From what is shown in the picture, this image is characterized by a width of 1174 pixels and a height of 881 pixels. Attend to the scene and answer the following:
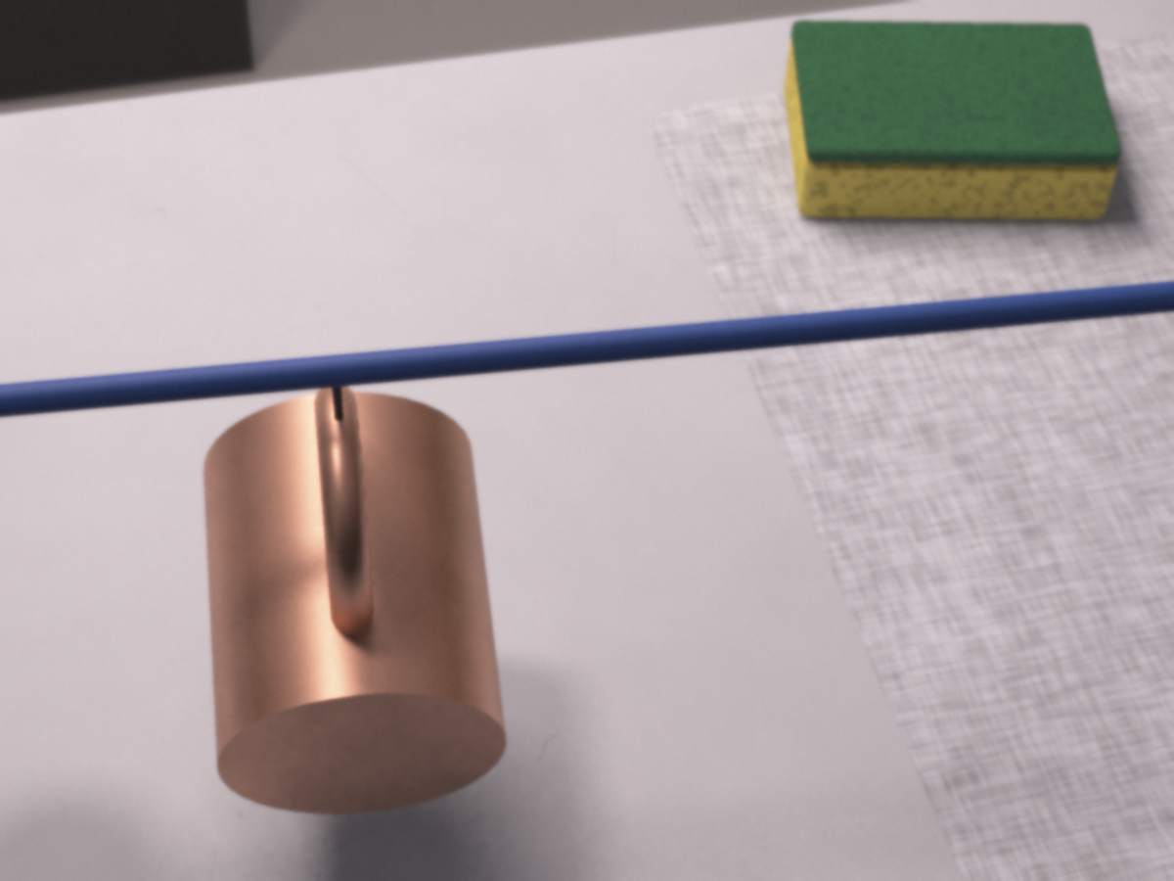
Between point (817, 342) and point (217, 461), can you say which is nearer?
point (817, 342)

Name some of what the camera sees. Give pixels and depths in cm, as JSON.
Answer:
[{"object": "sponge", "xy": [948, 119], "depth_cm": 76.8}]

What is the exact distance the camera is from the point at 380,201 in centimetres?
77.9

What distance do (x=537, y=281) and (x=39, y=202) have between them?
0.171 metres

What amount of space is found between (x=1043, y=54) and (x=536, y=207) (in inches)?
7.19

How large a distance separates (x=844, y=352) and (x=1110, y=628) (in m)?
0.128

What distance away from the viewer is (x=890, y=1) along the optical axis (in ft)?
7.532

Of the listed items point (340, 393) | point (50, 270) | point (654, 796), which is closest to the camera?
point (340, 393)

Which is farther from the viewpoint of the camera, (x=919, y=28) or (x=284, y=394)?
(x=919, y=28)

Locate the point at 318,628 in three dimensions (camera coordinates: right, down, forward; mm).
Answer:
(-62, 44, 532)

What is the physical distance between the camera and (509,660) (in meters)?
0.659

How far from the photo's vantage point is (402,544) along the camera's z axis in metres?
0.547

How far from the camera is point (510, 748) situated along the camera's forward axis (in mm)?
639

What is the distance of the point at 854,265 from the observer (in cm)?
76.7

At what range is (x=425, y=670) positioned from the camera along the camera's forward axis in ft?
1.743

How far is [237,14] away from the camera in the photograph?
2.134 meters

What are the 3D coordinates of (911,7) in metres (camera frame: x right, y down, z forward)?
(0.121, -0.161, 0.856)

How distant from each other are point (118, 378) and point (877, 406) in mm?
298
